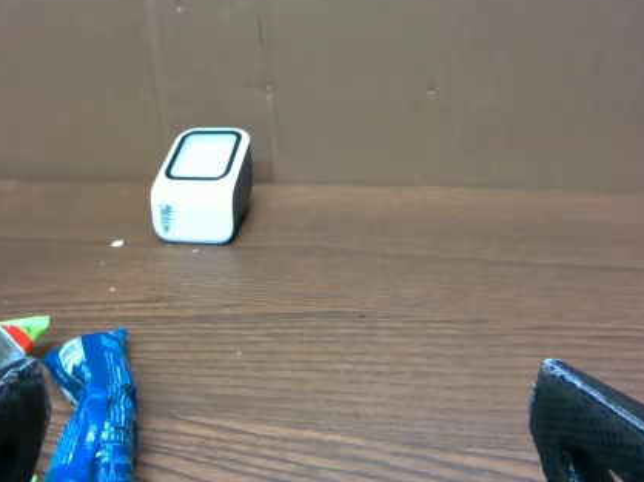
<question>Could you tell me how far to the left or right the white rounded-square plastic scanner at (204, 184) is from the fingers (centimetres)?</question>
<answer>Left 8.8cm.</answer>
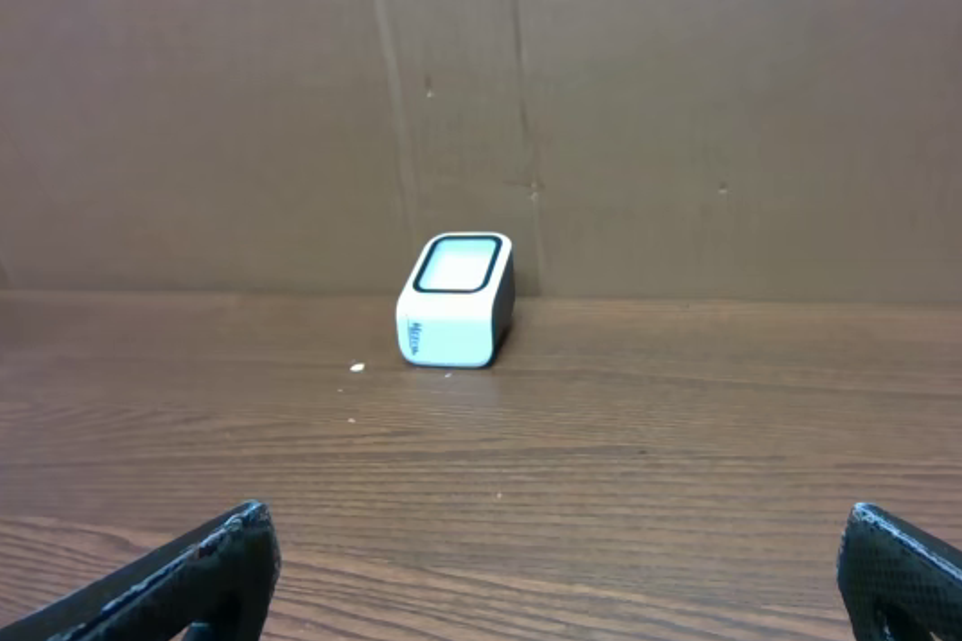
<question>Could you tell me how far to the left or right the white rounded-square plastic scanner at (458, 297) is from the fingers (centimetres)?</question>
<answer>Left 8.9cm.</answer>
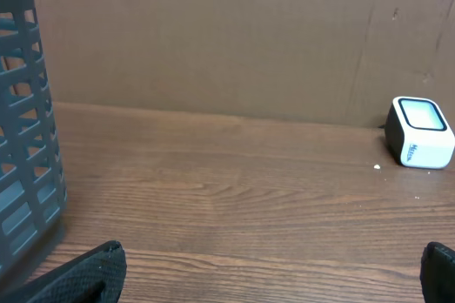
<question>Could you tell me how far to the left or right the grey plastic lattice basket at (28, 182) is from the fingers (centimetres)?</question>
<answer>Left 19.2cm.</answer>
